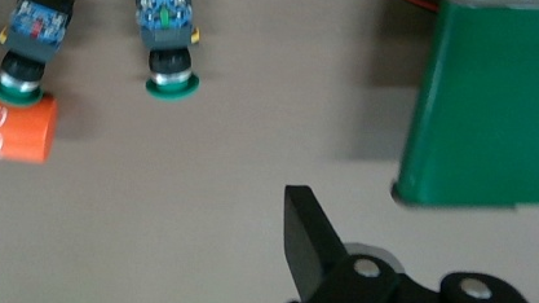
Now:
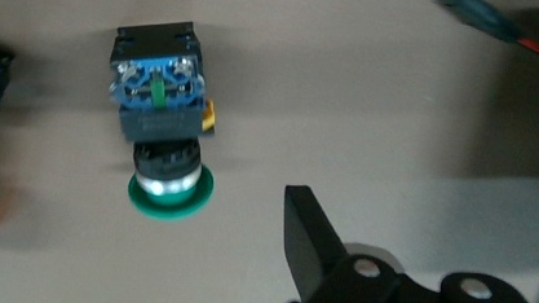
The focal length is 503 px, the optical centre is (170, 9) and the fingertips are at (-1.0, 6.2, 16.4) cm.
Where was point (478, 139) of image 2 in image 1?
[371, 58]
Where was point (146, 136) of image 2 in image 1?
[157, 45]
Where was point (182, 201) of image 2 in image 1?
[179, 89]
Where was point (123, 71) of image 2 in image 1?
[143, 4]
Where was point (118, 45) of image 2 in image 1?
out of view
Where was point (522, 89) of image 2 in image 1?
[396, 23]
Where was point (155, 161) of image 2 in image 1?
[162, 61]
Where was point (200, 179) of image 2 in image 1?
[191, 77]
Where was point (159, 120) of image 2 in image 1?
[165, 35]
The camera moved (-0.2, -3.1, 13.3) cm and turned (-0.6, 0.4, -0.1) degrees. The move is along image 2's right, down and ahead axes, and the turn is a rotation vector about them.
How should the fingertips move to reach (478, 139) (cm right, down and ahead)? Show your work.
In image 1: (371, 58)
Lens distortion: small
Without the rotation = (371, 58) rotated by (0.6, -0.4, 0.1) degrees = (367, 53)
Parallax in x = 367 − 478 = -111 px
Pixels from centre = 367 − 170 = 197 px
Depth = (focal length × move right − pixels from centre × move ahead) ÷ parallax = (503 × (-0.2) − 197 × 13.3) ÷ (-111) = (-100.6 − 2620.1) ÷ (-111) = -2720.7 ÷ (-111) = 24.5 cm
Right of the camera ≈ 15.2 cm
Down from the camera ≈ 6.4 cm
From the fingertips = (right, down, depth) − fingertips = (15.2, 6.4, 24.5) − (-1.0, 6.2, 16.4) = (16.2, 0.2, 8.1) cm
If I closed now, would that point be between the fingertips? no
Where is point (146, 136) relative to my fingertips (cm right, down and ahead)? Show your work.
In image 1: (157, 45)
Lens distortion: small
Without the rotation = (157, 45) rotated by (0.6, -0.4, 0.1) degrees = (153, 40)
Parallax in y = 40 − 136 = -96 px
Pixels from centre = 40 − 9 = 31 px
Depth = (focal length × move down − pixels from centre × move ahead) ÷ parallax = (503 × (-3.1) − 31 × 13.3) ÷ (-96) = (-1559.3 − 412.3) ÷ (-96) = -1971.6 ÷ (-96) = 20.5 cm
Right of the camera = (x − centre x) × depth ÷ focal length = (146 − 170) × 20.5 ÷ 503 = -1.0 cm
Down from the camera = (y − centre y) × depth ÷ focal length = (136 − 9) × 20.5 ÷ 503 = 5.2 cm
From the fingertips = (right, down, depth) − fingertips = (-1.0, 5.2, 20.5) − (-1.0, 6.2, 16.4) = (0.0, -1.0, 4.1) cm
If I closed now, would that point be between the fingertips? no
